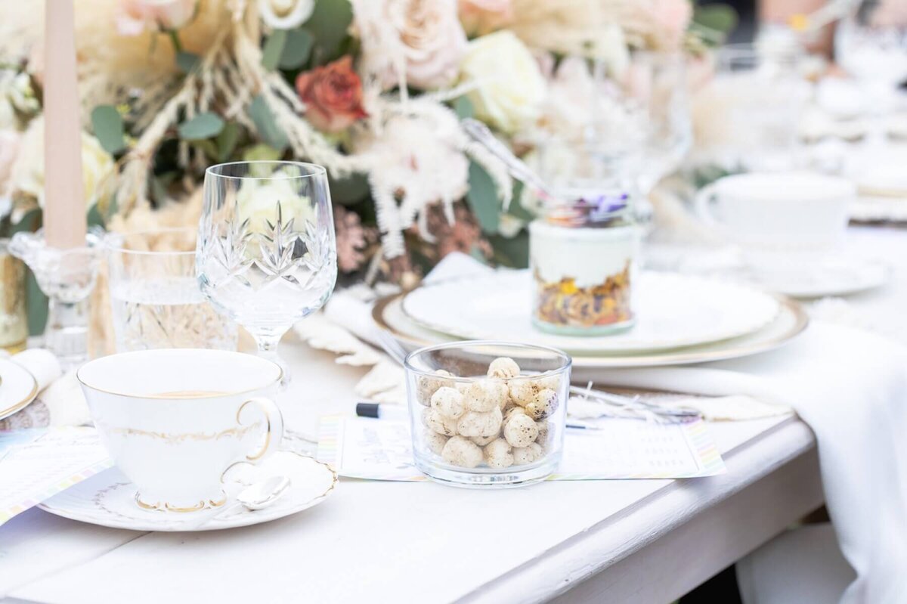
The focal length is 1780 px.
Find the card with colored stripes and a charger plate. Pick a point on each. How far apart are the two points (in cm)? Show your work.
Card with colored stripes: pixel (575, 463), depth ≈ 95.2 cm
Charger plate: pixel (680, 355), depth ≈ 107.2 cm
Gap in the image plane ≈ 8.9 cm
Depth gap = 107.2 − 95.2 = 12.0 cm
Distance = √(gap in the image plane² + depth gap²) = √(8.9² + 12.0²) = 14.9 cm
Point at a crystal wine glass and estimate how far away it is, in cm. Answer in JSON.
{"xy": [267, 246], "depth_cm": 95.8}
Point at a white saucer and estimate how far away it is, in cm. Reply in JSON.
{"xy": [125, 511], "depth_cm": 86.9}
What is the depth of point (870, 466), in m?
1.046
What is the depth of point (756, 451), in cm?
99.0
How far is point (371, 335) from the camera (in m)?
1.139
